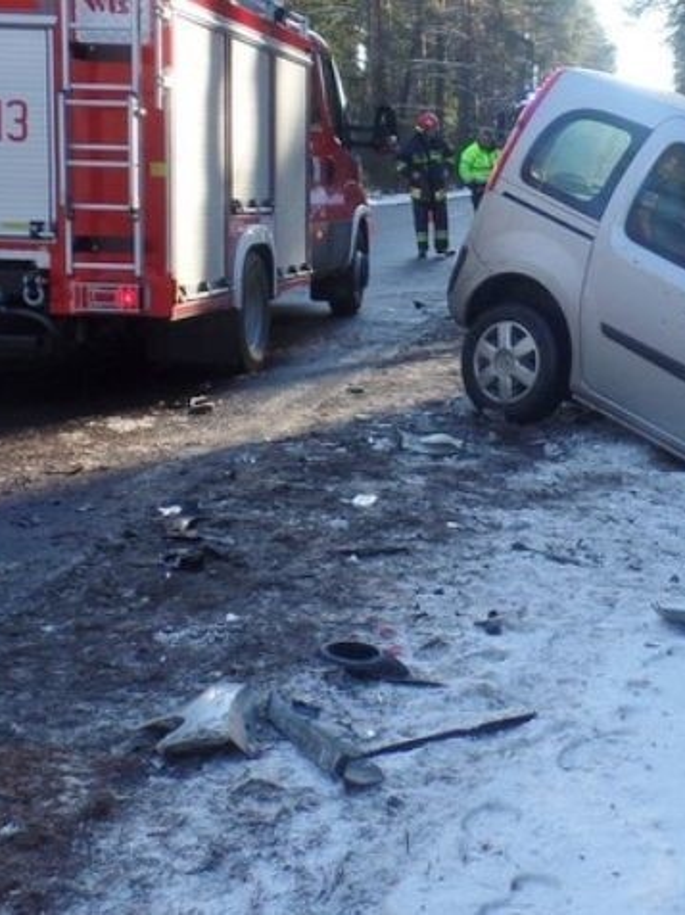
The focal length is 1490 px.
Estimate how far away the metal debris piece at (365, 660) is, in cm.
490.6
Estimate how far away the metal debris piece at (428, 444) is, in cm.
855.5
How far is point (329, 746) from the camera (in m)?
4.205
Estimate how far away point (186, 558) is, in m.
6.184
